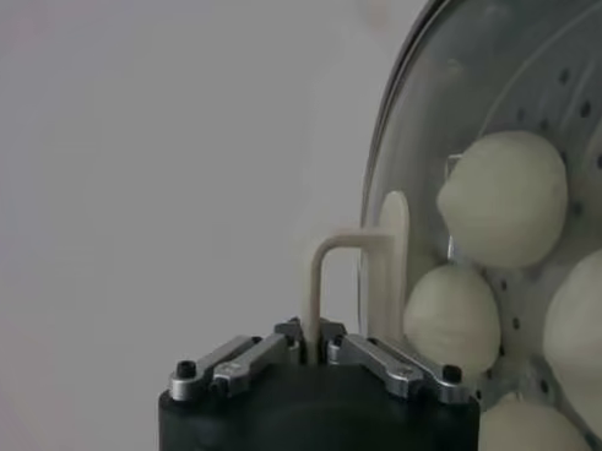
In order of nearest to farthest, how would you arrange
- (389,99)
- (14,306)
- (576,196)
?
(576,196)
(389,99)
(14,306)

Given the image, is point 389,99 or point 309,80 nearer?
point 389,99

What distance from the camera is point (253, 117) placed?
49.9 cm

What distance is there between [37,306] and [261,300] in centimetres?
26.7

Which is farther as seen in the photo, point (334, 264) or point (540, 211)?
point (334, 264)

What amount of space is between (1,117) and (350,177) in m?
0.42

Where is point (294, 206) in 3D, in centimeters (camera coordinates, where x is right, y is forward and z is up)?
(-0.8, 50.7, 2.4)

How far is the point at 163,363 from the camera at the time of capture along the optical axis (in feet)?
1.59

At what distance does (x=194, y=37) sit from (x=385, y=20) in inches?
9.55

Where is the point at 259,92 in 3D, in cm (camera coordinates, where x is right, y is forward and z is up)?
(-5.2, 49.8, 16.4)

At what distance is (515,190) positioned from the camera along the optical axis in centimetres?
20.9

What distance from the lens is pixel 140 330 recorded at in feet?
1.59

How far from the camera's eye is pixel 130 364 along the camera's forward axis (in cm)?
48.2

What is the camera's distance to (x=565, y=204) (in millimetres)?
207

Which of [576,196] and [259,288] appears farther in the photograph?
[259,288]

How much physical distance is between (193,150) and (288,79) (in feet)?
0.48

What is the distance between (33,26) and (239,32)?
24.7cm

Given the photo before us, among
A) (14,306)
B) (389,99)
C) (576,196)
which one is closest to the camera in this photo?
(576,196)

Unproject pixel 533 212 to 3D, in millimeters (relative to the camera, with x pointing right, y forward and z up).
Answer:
(119, 207, 7)

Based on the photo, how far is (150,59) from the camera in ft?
1.59

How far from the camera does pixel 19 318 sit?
1.533 ft

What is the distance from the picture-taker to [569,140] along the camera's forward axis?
20.3cm

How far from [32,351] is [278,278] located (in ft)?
1.00
